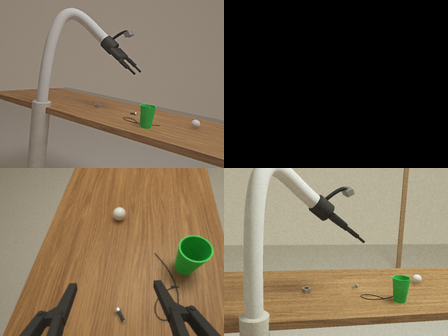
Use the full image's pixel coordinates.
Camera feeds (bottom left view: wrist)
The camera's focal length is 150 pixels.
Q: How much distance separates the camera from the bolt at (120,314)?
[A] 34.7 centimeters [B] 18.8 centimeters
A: [A]
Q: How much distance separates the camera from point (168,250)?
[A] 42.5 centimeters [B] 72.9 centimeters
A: [A]
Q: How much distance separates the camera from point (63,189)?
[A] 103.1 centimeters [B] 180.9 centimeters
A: [B]
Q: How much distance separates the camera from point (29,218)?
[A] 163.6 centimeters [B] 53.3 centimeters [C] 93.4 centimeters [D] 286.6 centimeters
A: [A]
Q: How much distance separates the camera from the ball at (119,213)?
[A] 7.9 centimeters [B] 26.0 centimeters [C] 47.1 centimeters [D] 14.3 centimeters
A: [C]
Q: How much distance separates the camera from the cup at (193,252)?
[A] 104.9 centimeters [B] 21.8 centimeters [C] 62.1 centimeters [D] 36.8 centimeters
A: [D]
